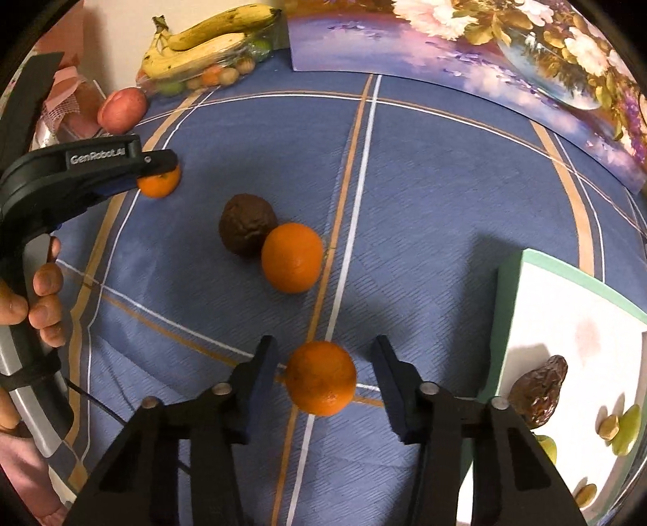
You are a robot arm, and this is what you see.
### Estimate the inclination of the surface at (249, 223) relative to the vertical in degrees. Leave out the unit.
79

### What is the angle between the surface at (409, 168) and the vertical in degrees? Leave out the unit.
90

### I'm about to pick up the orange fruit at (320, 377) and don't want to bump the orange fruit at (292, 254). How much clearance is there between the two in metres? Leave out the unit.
0.027

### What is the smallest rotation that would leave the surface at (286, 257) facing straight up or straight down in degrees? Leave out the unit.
21

